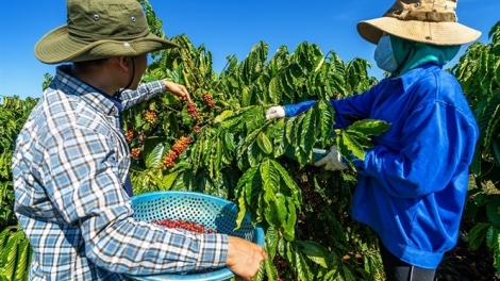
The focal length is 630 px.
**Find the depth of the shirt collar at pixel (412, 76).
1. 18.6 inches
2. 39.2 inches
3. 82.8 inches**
3.

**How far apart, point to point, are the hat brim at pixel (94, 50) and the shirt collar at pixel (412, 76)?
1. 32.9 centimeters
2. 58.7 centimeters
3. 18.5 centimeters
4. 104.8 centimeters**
4.

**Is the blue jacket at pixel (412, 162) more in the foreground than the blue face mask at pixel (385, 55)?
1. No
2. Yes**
2.

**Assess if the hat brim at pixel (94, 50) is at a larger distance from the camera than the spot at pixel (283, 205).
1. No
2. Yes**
1.

